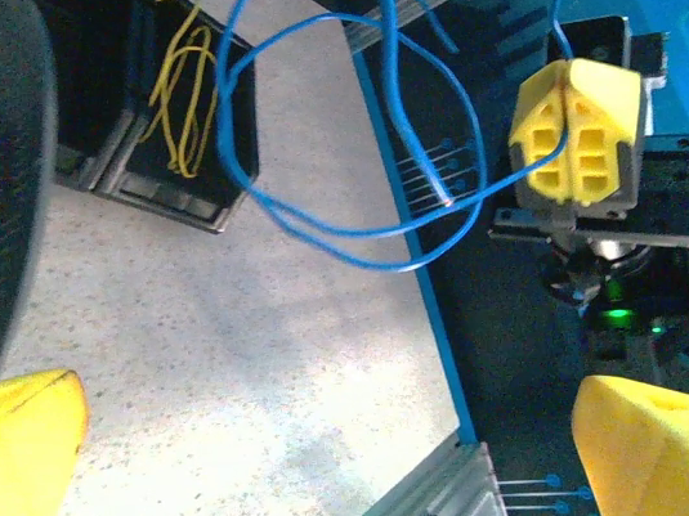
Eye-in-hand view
Prompt: How long is a straight line from the fingertips to the black bin near (138, 179)? [m] Leave out the unit.
Response: 0.314

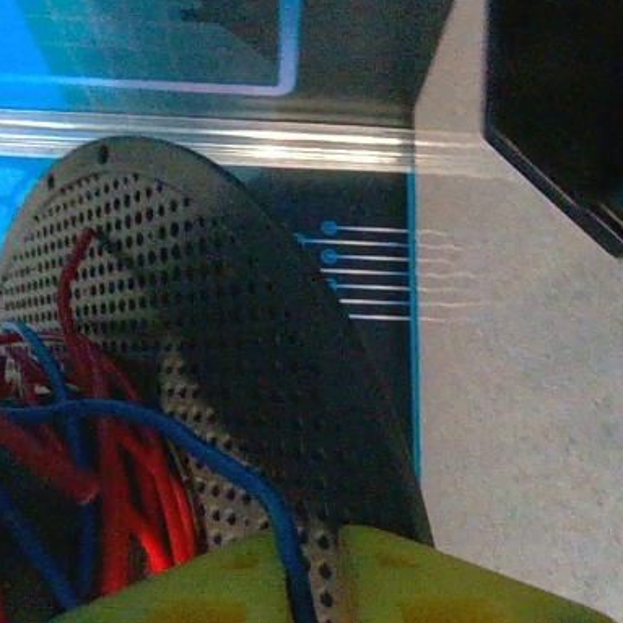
Prompt: How long is a straight line from the fingertips to the grey perforated spool? [m] Leave out the unit.
Response: 0.057

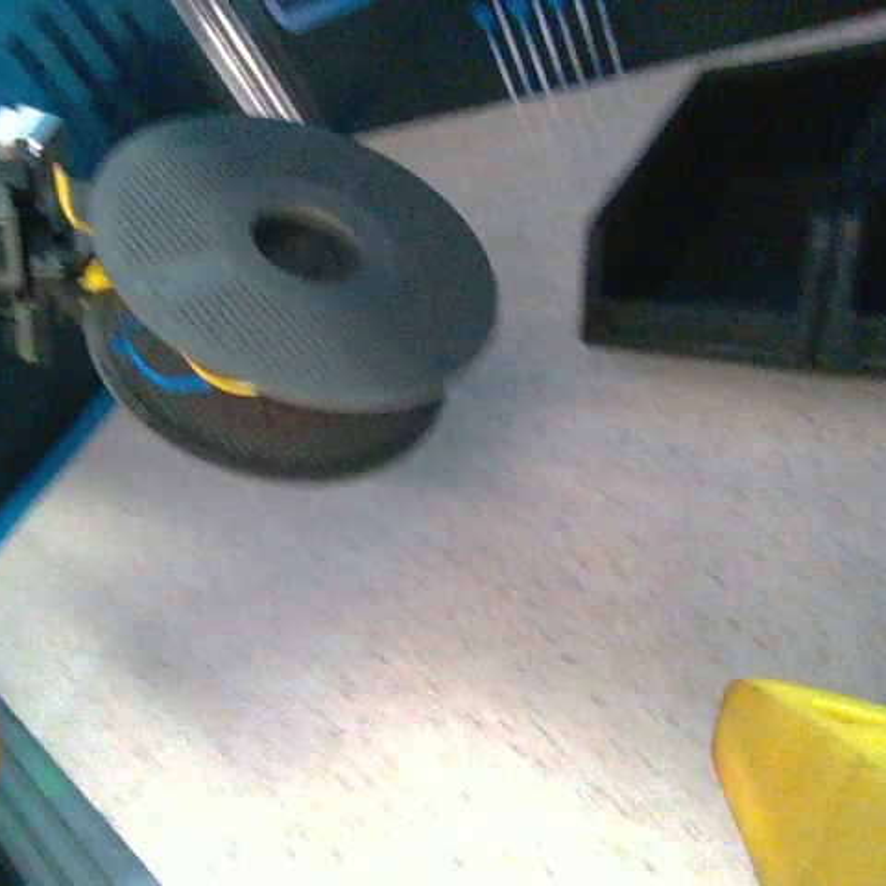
Prompt: How long is a straight line from the fingertips to the grey perforated spool near (296, 263)? [m] Leave out the unit.
Response: 0.283

